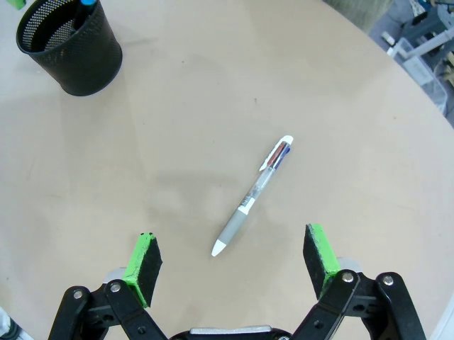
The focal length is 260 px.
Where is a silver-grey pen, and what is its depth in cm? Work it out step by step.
Pixel: (255, 195)
Edge pixels: (212, 255), (289, 136)
Size in pixels = sqrt((289 - 212)^2 + (255 - 136)^2) = 142 px
Physical size ≈ 14.1 cm
Depth = focal length * physical size / size in pixels = 260 * 14.1 / 142 = 25.8 cm
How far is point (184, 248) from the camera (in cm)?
23.8
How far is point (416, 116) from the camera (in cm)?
29.4
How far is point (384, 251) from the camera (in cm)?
26.8
